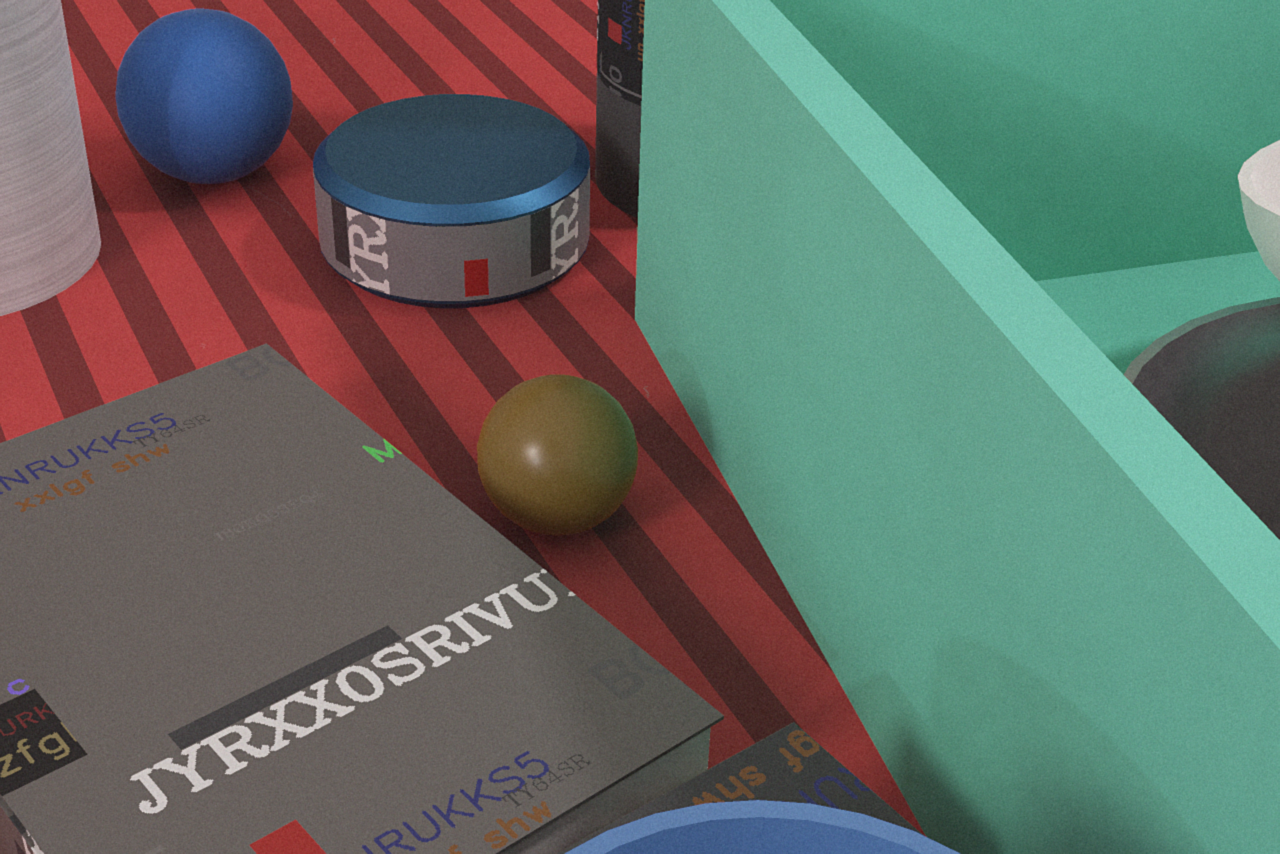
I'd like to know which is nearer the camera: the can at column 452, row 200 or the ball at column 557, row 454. the ball
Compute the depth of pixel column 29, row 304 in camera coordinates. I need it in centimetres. 52.3 centimetres
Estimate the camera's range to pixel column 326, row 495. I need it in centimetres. 40.4 centimetres
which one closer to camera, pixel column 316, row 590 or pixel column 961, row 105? pixel column 316, row 590
